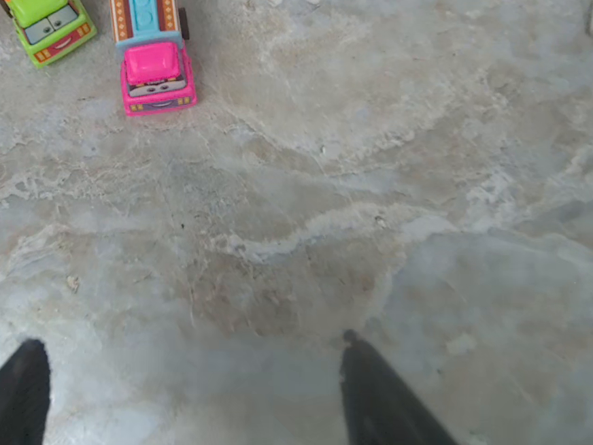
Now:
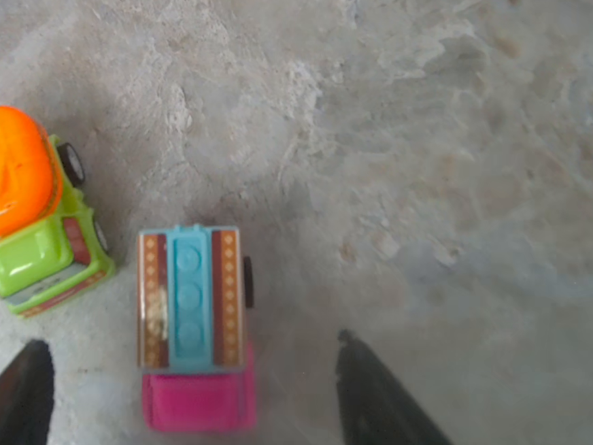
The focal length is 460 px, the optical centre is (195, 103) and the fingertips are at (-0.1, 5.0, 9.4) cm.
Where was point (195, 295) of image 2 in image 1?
out of view
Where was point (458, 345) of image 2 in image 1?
[323, 47]
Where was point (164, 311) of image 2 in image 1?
[127, 9]
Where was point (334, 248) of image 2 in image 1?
[241, 3]
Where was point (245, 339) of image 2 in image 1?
[179, 25]
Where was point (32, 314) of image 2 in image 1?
[43, 59]
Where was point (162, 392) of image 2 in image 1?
[130, 55]
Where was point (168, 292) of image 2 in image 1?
out of view
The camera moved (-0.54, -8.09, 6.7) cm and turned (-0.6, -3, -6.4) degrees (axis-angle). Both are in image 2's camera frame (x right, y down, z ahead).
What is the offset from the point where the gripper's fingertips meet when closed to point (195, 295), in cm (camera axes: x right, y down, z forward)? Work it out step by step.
Same point in image 1: out of view, so can't triangulate
Depth ≈ 10.4 cm
Right of the camera ≈ 0.0 cm
Down from the camera ≈ 4.1 cm
Offset = (right, down, depth) − fingertips = (0.0, 4.1, 10.4) − (-0.1, 5.0, 9.4) = (0.1, -0.9, 1.0) cm
Between the fingers? maybe
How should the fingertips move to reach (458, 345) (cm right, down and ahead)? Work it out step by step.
Same point in image 1: (323, 47)
Lens distortion: small
Without the rotation = (323, 47) rotated by (0.6, 3, 6.4) degrees = (355, 57)
Shift in y = 57 − 345 = -288 px
Pixels from centre = 57 − 103 = -46 px
Depth = (focal length × move down − pixels from centre × move ahead) ÷ shift = (460 × (-8.09) − (-46) × 6.7) ÷ (-288) = (-3721.4 − (-308.2)) ÷ (-288) = -3413.2 ÷ (-288) = 11.9 cm
Right of the camera ≈ 6.9 cm
Down from the camera ≈ 6.0 cm
Offset = (right, down, depth) − fingertips = (6.9, 6.0, 11.9) − (-0.1, 5.0, 9.4) = (7.0, 1.0, 2.5) cm
Between the fingers? no
